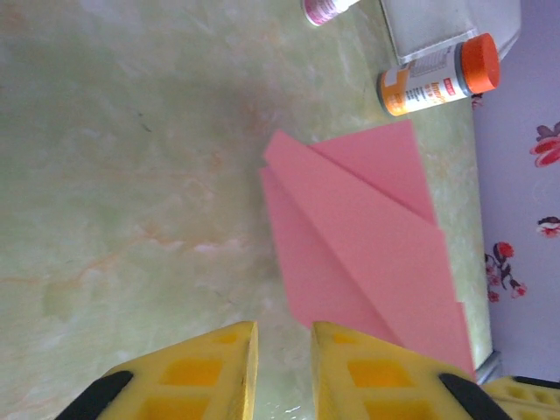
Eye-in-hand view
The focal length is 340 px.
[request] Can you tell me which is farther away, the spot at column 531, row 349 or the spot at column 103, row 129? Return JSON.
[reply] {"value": "spot at column 531, row 349"}
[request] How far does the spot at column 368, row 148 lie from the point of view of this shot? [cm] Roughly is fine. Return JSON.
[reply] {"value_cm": 18}
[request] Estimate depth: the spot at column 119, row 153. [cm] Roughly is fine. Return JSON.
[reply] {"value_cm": 19}
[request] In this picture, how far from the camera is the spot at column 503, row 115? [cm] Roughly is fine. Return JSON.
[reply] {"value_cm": 63}
